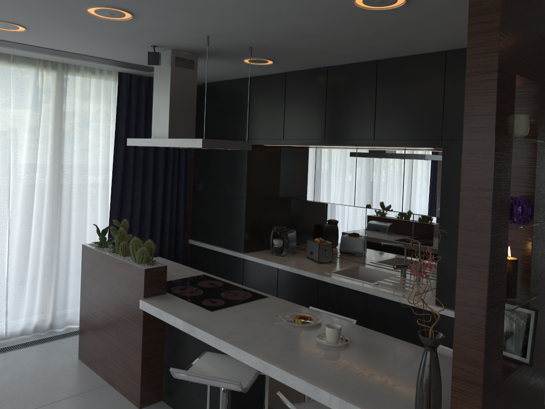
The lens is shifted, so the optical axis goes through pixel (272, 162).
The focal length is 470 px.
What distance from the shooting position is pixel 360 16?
102 inches

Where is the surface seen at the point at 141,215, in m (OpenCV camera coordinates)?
(-1.42, 0.58, 5.09)

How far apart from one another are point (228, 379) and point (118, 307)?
1.54 meters

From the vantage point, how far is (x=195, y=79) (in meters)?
3.76

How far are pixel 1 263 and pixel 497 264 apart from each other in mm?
4099

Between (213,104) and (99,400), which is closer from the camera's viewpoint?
(99,400)

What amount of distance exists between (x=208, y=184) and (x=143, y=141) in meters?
1.61

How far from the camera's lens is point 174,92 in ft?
11.9

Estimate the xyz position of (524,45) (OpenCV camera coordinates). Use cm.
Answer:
(93, -44, 174)

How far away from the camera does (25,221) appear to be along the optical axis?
4.28 meters

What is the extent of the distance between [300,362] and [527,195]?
1.30 metres

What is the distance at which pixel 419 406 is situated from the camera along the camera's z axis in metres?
3.27

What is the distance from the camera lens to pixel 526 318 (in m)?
1.90

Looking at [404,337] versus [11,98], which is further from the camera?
[11,98]

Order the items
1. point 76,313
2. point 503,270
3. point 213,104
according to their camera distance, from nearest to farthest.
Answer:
point 503,270
point 76,313
point 213,104

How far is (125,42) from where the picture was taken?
3444 mm

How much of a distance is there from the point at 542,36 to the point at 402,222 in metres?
2.59

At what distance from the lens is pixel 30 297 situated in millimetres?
4353

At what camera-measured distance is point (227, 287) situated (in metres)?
3.52

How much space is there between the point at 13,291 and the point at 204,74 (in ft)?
8.82

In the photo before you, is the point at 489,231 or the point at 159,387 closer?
the point at 489,231

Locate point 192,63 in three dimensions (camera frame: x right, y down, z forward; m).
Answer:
(-0.64, -0.80, 3.78)

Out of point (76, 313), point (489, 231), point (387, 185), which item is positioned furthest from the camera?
point (76, 313)
